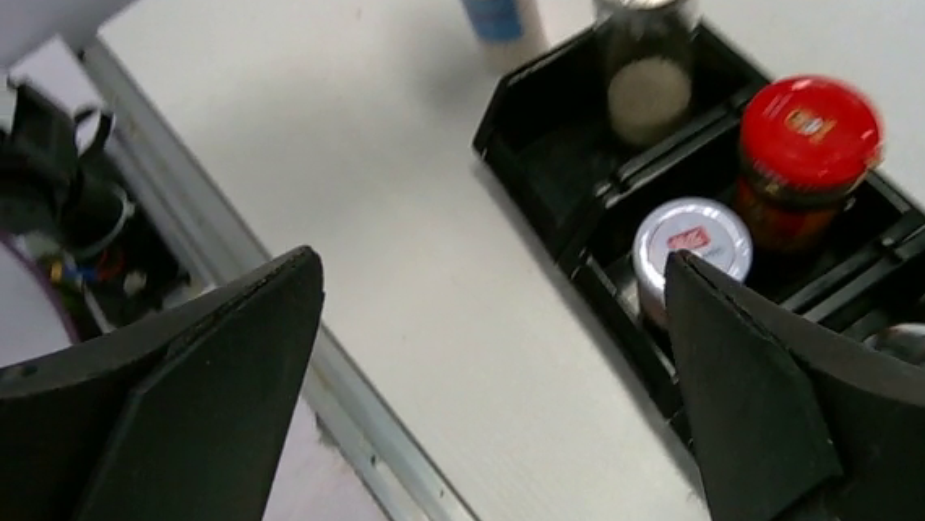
- end effector advance needed to reach the red-capped jar: 14.0 cm
- end effector advance needed to reach the black three-compartment tray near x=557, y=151: 26.1 cm
- the black three-compartment tray left or right of hand: right
